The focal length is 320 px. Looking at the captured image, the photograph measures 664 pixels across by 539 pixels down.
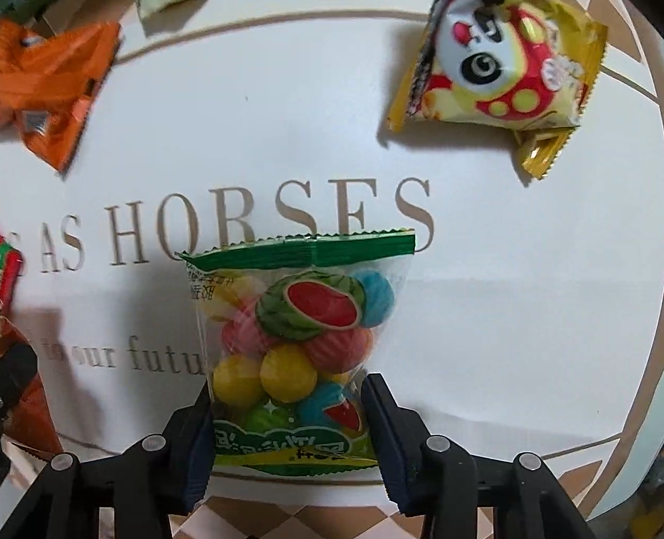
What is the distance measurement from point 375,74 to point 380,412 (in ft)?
0.399

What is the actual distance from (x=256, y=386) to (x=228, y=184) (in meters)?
0.079

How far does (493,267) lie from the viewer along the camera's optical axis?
128 millimetres

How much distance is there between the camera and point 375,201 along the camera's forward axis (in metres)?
0.121

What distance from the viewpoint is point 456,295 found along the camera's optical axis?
13.1cm

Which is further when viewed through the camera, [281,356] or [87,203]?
[87,203]

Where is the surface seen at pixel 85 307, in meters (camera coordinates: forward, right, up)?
(0.135, -0.130, -0.018)

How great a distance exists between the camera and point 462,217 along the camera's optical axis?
0.122 m

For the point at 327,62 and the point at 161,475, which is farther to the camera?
the point at 327,62

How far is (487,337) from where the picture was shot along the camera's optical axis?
13.5 cm

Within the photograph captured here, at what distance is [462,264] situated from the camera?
0.127 m

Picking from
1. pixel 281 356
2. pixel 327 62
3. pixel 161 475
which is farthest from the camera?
pixel 327 62

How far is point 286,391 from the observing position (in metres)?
0.083

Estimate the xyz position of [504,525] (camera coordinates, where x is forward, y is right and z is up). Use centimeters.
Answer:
(4.9, 4.3, -5.8)

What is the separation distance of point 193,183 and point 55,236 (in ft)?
0.303

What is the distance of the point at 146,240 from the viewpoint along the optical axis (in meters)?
0.126

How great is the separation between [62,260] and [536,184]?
0.235 metres
